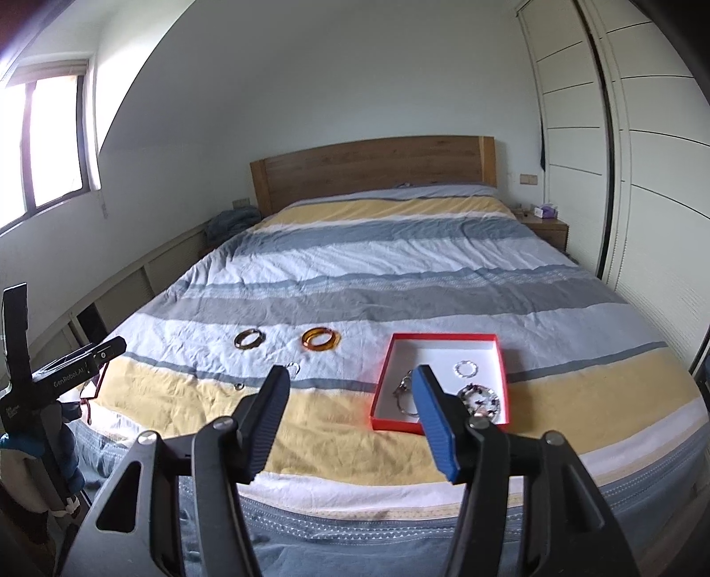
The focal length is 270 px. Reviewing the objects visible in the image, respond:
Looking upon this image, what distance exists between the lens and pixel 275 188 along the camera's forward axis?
1952 mm

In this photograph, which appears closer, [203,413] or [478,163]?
[203,413]

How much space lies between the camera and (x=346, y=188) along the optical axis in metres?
1.88

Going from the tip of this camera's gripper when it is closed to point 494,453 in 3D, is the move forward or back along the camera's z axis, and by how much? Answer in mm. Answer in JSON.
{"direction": "back", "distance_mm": 69}

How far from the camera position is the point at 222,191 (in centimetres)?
204.5

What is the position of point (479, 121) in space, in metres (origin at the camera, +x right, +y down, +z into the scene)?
(0.946, -1.305, 1.529)

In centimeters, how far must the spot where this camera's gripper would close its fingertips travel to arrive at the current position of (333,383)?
35.7

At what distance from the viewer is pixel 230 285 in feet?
3.06

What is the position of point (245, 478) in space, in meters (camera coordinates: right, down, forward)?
(-0.031, 0.052, 0.062)

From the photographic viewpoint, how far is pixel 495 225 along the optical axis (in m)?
1.18

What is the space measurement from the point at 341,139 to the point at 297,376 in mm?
1820

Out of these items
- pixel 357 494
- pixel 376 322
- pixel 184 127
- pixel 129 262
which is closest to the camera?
pixel 357 494

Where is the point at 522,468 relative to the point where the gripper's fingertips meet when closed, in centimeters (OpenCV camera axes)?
(5.2, 1.6, -7.0)

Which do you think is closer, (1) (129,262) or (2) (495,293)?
(2) (495,293)

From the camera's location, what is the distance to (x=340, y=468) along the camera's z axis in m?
0.33

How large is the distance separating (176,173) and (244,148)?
0.59 metres

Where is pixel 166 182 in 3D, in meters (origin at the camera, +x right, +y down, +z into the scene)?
(-1.319, -0.833, 1.488)

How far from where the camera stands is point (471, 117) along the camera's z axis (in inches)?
60.20

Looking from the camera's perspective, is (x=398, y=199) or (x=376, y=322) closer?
(x=376, y=322)

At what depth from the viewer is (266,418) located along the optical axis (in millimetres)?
86

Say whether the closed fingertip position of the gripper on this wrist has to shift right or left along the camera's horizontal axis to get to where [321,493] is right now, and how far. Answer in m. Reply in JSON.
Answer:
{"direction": "left", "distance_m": 0.040}

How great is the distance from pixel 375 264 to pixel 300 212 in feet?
2.98

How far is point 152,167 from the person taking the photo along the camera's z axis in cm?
132.7

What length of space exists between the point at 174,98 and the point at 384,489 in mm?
2509

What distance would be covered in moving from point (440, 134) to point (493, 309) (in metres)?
1.63

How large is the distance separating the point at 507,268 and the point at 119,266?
6.291 feet

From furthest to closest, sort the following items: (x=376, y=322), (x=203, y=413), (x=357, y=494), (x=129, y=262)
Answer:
(x=129, y=262)
(x=376, y=322)
(x=203, y=413)
(x=357, y=494)
